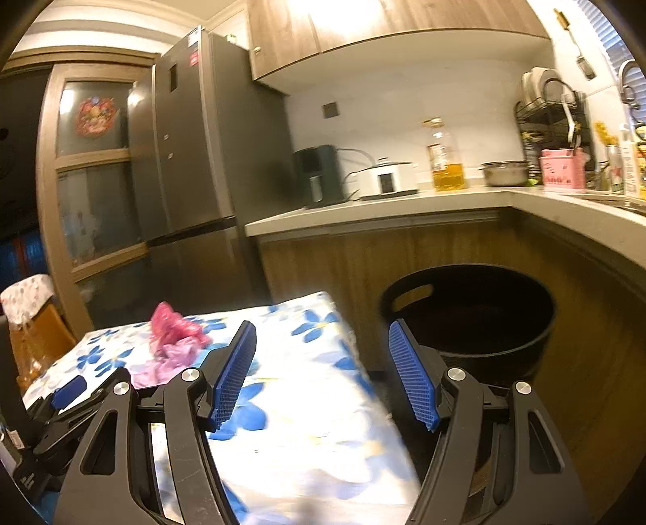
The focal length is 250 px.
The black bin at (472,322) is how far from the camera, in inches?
Depth: 13.1 inches.
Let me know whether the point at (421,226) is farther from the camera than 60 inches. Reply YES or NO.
NO.
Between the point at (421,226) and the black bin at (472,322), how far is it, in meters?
Just about 0.471 meters.
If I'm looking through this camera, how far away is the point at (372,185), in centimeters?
The camera is 98.4 centimeters from the point at (372,185).
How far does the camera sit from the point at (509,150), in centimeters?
About 92.8 centimeters.
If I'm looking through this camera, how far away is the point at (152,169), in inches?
Roughly 37.4 inches.
